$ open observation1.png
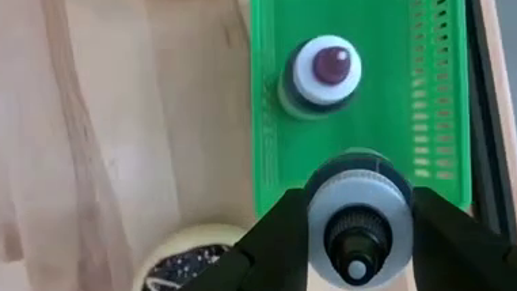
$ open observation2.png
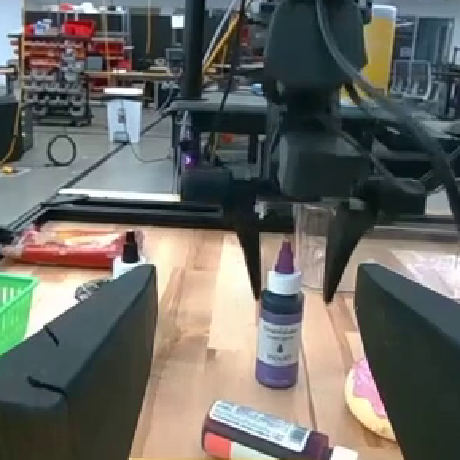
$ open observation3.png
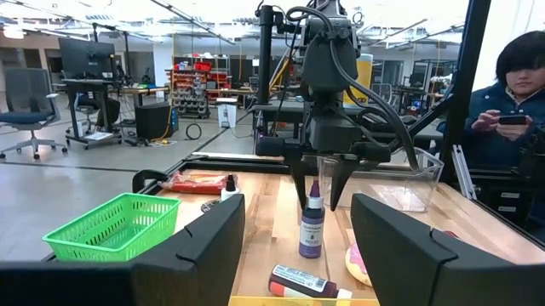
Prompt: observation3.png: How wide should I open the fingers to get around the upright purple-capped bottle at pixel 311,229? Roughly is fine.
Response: 3 cm.

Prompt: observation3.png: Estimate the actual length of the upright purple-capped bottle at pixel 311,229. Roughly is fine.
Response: 12 cm.

